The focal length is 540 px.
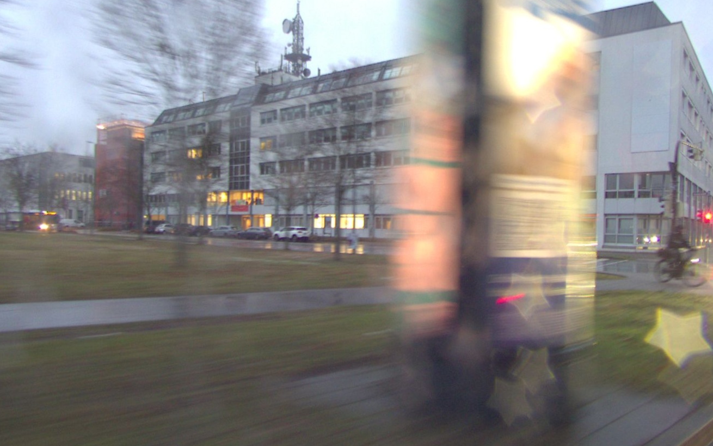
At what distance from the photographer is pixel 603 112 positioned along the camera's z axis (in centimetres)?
5098

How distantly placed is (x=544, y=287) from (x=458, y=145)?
32.9 ft

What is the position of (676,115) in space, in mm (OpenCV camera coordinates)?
(26499, -8607, 47664)

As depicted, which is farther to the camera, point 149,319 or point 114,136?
point 114,136

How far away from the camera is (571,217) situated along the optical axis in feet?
174

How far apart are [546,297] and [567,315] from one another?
99.9 inches

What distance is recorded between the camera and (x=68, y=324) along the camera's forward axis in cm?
660

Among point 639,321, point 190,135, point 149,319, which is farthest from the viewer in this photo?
point 190,135

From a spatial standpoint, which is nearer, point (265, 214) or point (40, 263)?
point (40, 263)

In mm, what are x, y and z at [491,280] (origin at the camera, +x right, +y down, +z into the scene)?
(949, 398, 3929)

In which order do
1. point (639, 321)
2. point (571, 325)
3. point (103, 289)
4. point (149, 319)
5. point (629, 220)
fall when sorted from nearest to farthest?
point (149, 319)
point (571, 325)
point (639, 321)
point (103, 289)
point (629, 220)

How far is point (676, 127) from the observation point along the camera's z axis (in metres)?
47.6

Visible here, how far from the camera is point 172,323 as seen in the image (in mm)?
6883

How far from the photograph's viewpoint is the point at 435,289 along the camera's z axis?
14.0ft

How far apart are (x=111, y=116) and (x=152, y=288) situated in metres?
7.17

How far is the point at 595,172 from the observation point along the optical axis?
5143 centimetres

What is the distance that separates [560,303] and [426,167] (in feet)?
21.5

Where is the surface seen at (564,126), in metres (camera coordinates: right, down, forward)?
(19.36, -8.73, 52.87)

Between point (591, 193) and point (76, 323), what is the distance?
185 ft

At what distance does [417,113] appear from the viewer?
14.6 ft

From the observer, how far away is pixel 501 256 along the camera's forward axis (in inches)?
158

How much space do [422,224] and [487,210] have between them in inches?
21.5

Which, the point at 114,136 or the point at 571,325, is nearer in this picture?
the point at 571,325
